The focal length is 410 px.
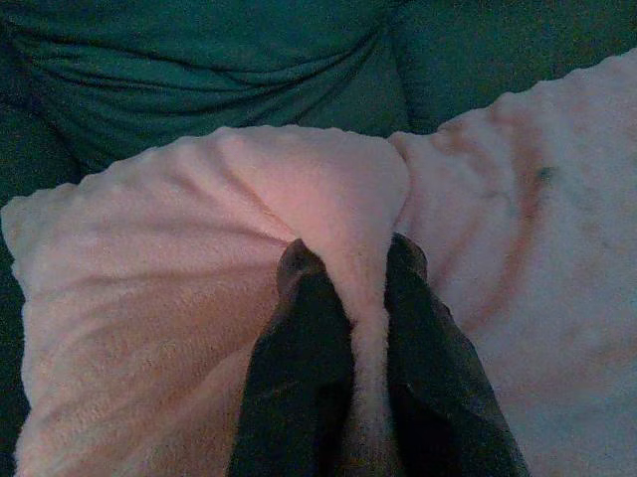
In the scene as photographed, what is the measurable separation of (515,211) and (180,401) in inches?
4.03

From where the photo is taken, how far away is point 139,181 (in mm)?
139

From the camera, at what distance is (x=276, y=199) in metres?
0.11

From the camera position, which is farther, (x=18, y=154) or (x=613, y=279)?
(x=18, y=154)

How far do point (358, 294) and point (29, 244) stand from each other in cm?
13.3

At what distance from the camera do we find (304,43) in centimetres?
53.2

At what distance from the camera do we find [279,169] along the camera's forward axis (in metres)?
0.11

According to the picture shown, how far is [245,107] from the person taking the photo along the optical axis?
1.744 ft

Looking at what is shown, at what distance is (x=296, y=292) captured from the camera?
7.0cm

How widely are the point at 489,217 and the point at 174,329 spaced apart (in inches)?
3.59

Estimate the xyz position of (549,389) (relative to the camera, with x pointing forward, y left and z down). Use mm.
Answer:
(85, -47, 31)

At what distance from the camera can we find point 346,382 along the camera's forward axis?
5.9 centimetres

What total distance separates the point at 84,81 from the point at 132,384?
0.49 metres

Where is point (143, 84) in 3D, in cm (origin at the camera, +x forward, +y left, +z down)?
(47.6, 21.0, -18.3)

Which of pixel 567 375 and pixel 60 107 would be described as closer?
pixel 567 375

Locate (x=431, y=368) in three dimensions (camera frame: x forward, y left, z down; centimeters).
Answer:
(5.8, -1.6, 1.8)

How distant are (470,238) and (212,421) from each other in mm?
78

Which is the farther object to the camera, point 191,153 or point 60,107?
point 60,107

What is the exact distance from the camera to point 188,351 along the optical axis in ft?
0.32

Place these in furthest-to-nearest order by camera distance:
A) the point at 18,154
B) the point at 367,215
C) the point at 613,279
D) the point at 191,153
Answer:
the point at 18,154 > the point at 191,153 > the point at 613,279 > the point at 367,215

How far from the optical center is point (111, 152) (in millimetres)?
506

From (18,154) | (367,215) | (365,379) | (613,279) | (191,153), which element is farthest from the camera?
(18,154)

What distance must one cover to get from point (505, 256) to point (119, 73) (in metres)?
0.50
